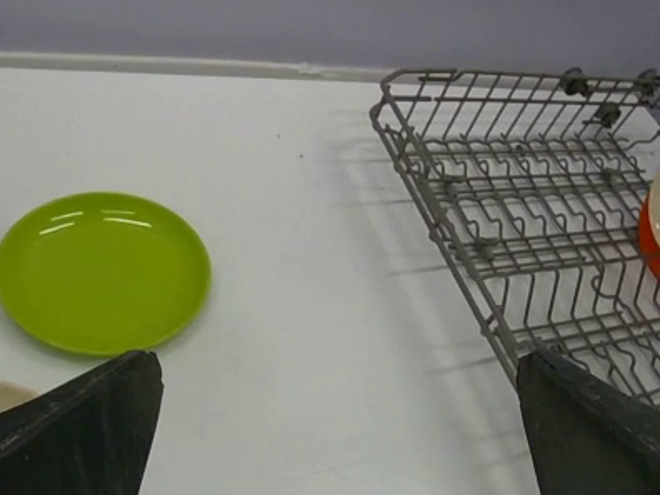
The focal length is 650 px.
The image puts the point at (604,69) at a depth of 932 mm.
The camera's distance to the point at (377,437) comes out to 474 mm.
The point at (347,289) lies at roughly 558 mm from the camera.
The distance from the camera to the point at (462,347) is 550 mm.
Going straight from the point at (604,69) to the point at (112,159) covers 704 mm.
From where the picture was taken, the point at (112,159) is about 582 mm away.
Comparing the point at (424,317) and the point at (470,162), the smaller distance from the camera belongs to the point at (424,317).
